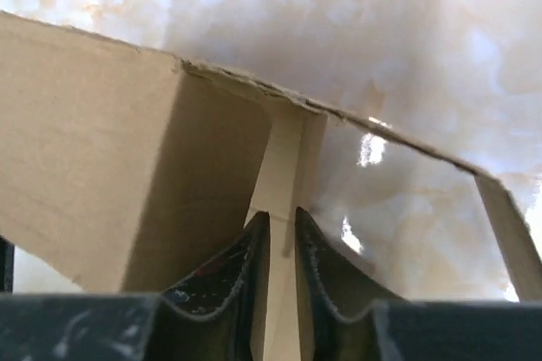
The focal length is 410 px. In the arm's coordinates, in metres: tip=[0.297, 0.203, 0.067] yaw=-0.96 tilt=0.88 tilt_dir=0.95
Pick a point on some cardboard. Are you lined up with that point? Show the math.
Cardboard: at (120, 160)
Spot straight below the gripper: (324, 200)
Gap right in the image ≈ -0.014 m
Gap up in the image ≈ 0.023 m
Image right, in the arm's axes = (cos(yaw), sin(yaw)) = (cos(-0.96), sin(-0.96)) = (0.574, -0.819)
Image up, in the arm's axes = (-sin(yaw), cos(yaw)) = (0.819, 0.574)
Move = gap right × image right + gap up × image up = -0.014 × (0.574, -0.819) + 0.023 × (0.819, 0.574) = (0.011, 0.025) m
Target = tip + move = (0.297, 0.203) + (0.011, 0.025) = (0.308, 0.228) m
Distance to move = √(0.011² + 0.025²) = 0.027 m
Lined up (within 0.02 m)? 0.027 ≥ 0.02, so no
